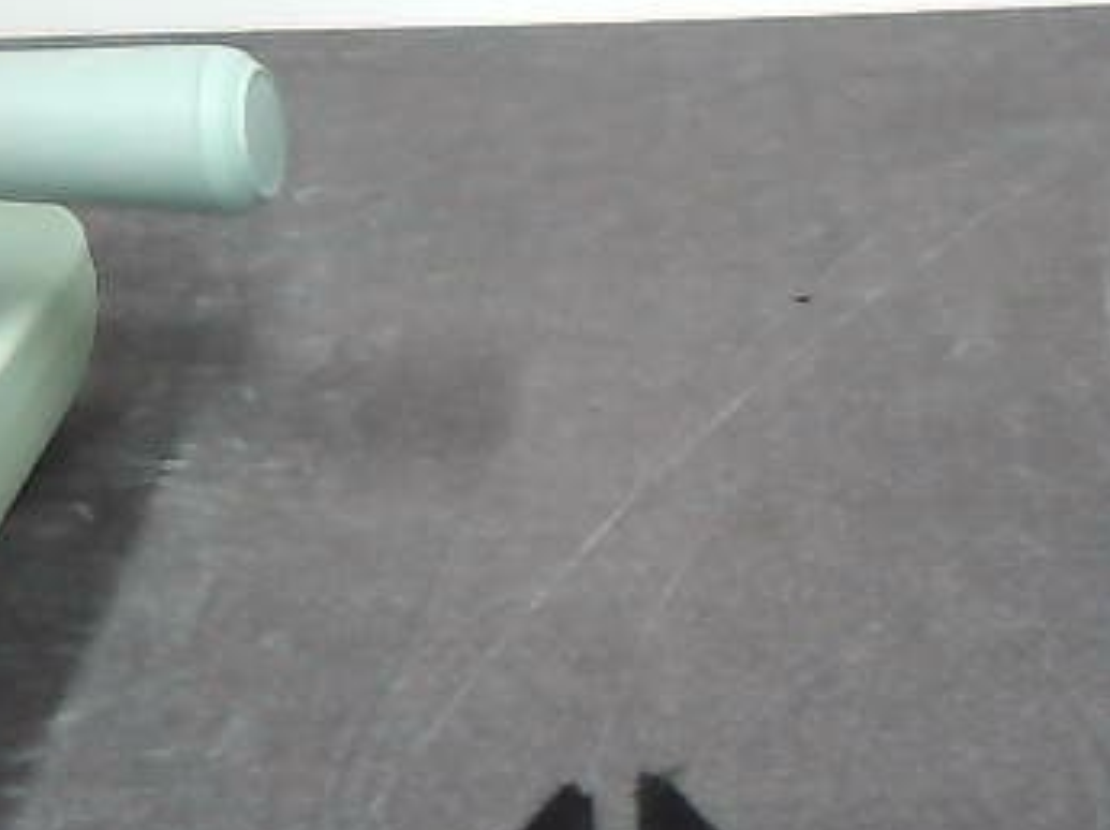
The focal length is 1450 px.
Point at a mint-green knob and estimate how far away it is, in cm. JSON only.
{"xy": [172, 127], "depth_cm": 26.2}
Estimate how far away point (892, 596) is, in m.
0.328
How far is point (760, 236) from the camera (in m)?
0.489
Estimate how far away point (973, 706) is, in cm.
29.8
